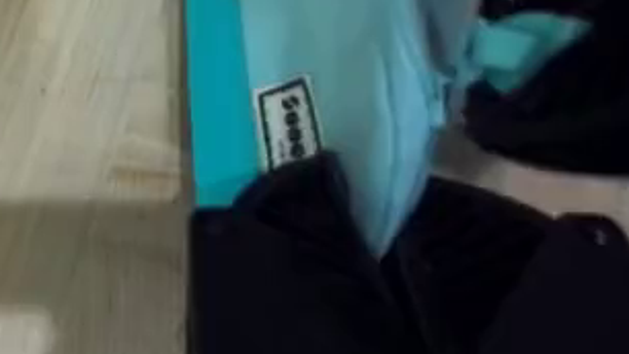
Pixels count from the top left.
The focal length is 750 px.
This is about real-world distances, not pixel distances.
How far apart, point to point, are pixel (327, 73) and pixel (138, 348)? Roughly 4.3 inches.
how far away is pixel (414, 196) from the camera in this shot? Roughly 6.9 inches.
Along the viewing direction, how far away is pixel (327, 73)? Roughly 7.6 inches.
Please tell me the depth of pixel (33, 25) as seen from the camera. Roughly 9.4 inches.
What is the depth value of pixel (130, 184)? Roughly 9.6 inches.
